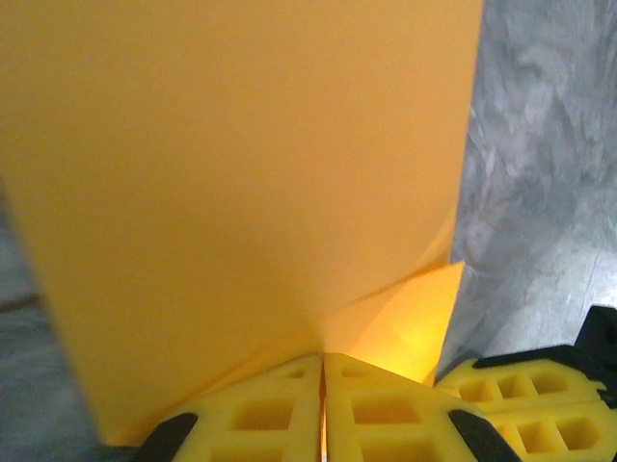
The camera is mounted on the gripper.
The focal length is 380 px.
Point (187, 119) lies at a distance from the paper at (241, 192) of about 0.015 metres.
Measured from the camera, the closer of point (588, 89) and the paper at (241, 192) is the paper at (241, 192).
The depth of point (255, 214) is 0.069 metres.
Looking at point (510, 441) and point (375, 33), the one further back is point (510, 441).
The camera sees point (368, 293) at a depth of 0.097 metres.
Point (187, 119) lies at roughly 0.057 metres from the camera.
